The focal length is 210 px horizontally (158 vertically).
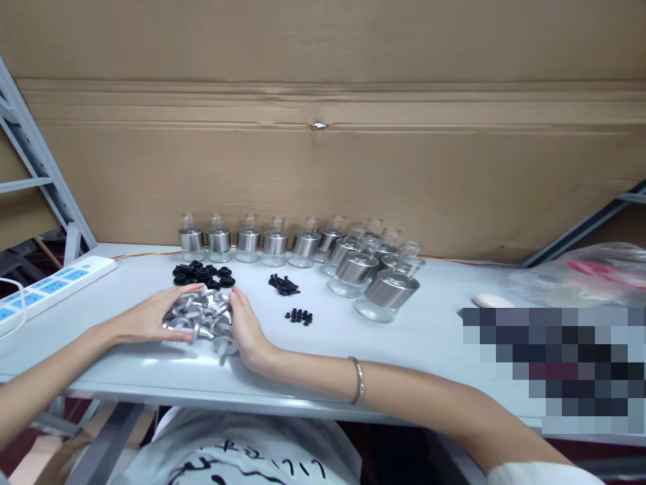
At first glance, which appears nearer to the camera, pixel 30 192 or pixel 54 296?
pixel 54 296

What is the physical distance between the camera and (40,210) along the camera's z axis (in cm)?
27.7

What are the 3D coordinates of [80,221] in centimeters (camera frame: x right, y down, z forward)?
(-57.3, -7.0, 34.6)

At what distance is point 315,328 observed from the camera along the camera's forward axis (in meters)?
0.358

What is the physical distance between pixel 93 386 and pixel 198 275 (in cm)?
24.2

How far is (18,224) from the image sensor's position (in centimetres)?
25.0

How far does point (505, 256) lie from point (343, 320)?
551 mm

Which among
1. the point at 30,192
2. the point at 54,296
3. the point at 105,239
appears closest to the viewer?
the point at 54,296

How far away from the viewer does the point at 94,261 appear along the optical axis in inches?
12.36

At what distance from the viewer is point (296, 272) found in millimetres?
493

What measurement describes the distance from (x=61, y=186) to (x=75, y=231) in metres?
0.147

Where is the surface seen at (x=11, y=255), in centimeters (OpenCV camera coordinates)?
(-133.2, 8.1, 51.1)

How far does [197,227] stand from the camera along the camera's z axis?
412mm

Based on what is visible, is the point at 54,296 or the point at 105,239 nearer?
the point at 54,296

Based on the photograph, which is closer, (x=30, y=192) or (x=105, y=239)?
(x=30, y=192)

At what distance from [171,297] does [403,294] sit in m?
0.348

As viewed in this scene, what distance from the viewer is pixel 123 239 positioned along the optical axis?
0.410 m

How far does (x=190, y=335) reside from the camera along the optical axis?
9.37 inches

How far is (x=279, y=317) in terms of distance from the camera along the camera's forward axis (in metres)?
0.352

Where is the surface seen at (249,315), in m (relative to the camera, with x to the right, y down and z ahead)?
(-0.091, 0.125, 0.264)

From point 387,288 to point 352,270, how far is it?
0.225ft

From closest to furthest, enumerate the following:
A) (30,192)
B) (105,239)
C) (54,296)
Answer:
(54,296)
(30,192)
(105,239)

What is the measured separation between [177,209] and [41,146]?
0.973 ft
